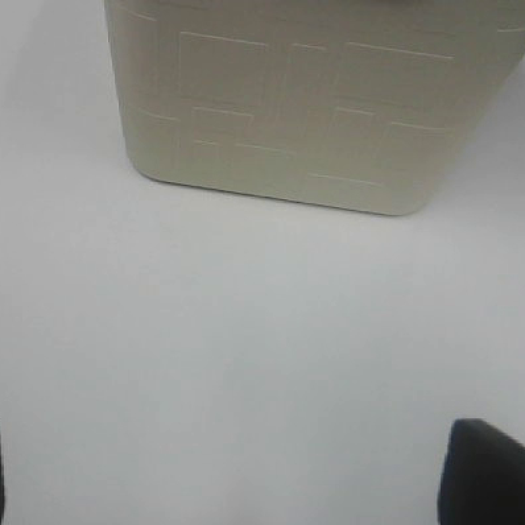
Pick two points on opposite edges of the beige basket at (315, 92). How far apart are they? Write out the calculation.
True span ≈ 21.3 cm
Edges: (119, 108), (486, 108)
Apparent span = 486 - 119 = 367 px
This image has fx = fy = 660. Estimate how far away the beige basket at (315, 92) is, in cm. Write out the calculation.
Distance = focal length · true span / apparent span = 660 · 21.3 / 367 = 38.3 cm
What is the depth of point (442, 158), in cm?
40.4
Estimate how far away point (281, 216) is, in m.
0.46
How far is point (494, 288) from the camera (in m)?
0.44
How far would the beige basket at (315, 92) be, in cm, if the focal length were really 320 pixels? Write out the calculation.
Distance = focal length · true span / apparent span = 320 · 21.3 / 367 = 18.6 cm
